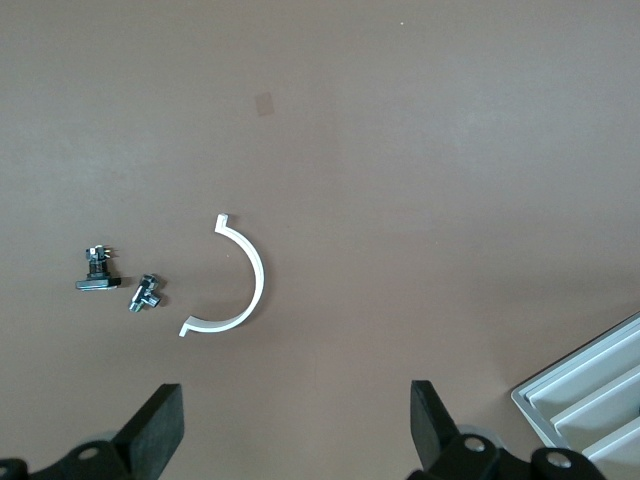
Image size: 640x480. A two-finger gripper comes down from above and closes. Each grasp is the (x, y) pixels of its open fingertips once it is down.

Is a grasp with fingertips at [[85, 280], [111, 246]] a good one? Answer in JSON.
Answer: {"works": false, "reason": "finger_hits_object"}

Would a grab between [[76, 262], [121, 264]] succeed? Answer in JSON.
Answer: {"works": true}

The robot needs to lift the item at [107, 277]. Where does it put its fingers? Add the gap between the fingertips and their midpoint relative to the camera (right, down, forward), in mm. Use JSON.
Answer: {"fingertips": [[89, 241], [112, 296]], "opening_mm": 89, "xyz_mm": [-336, 38, 583]}

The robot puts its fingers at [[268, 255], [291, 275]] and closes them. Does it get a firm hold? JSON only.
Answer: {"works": false, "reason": "misses"}

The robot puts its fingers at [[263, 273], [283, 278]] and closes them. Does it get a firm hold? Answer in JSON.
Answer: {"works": false, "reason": "finger_hits_object"}

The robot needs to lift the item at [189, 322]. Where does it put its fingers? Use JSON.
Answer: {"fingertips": [[248, 292], [267, 299]]}

